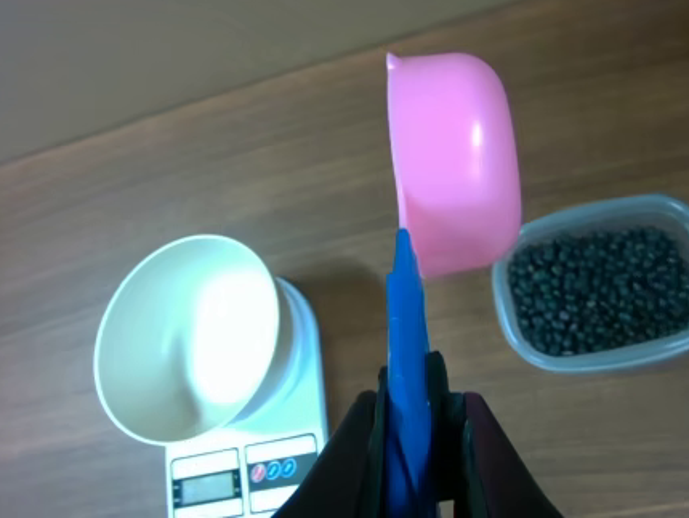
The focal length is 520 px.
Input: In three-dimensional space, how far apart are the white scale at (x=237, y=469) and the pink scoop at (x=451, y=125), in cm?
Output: 42.1 cm.
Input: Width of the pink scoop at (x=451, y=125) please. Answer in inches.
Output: 1.3 in.
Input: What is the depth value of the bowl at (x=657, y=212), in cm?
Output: 39.7 cm.
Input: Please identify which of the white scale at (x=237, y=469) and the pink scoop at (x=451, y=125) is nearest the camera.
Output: The pink scoop.
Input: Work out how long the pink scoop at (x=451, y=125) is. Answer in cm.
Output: 6.2 cm.
